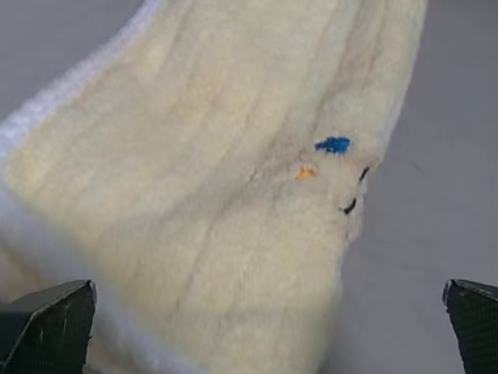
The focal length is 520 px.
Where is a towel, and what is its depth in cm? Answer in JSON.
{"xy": [190, 173], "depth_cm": 15.5}
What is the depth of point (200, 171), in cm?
15.6
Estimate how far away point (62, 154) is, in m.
0.15
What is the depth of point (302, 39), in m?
0.21
